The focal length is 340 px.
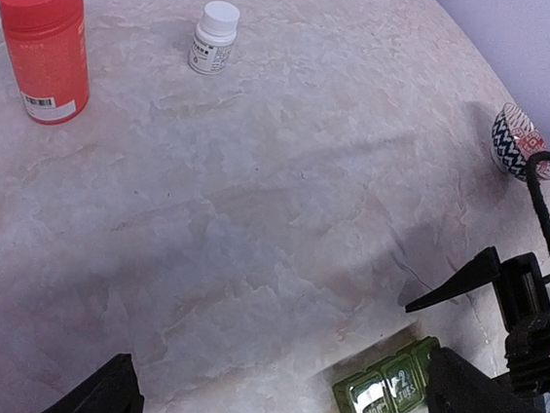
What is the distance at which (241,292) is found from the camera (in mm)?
215

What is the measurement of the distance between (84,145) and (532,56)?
0.786 metres

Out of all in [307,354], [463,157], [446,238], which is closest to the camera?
[307,354]

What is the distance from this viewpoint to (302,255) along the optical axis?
0.241 meters

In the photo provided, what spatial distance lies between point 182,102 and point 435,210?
0.826 feet

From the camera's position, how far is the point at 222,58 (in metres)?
0.263

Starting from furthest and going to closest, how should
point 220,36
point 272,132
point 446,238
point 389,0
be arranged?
point 389,0 → point 446,238 → point 272,132 → point 220,36

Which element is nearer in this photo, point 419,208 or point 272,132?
point 272,132

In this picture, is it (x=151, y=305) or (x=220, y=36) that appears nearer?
(x=151, y=305)

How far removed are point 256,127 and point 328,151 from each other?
0.065 meters

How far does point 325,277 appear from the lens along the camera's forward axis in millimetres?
241

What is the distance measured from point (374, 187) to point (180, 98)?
0.179 m

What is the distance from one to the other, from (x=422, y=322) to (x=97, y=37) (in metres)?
0.373

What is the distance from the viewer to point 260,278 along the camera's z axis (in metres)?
0.223

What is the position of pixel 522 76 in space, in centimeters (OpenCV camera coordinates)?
(52.4, -27.5, 56.1)

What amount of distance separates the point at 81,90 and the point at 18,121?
2.29 inches

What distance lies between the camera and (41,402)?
143mm

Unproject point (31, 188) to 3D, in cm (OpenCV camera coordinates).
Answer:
(-16.1, -1.2, 18.8)

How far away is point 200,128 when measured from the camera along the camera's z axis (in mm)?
253

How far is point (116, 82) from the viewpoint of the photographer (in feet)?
0.798

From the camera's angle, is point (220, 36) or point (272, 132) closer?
point (220, 36)

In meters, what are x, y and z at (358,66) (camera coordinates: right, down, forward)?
(0.095, -0.158, 0.361)

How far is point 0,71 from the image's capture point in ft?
0.680
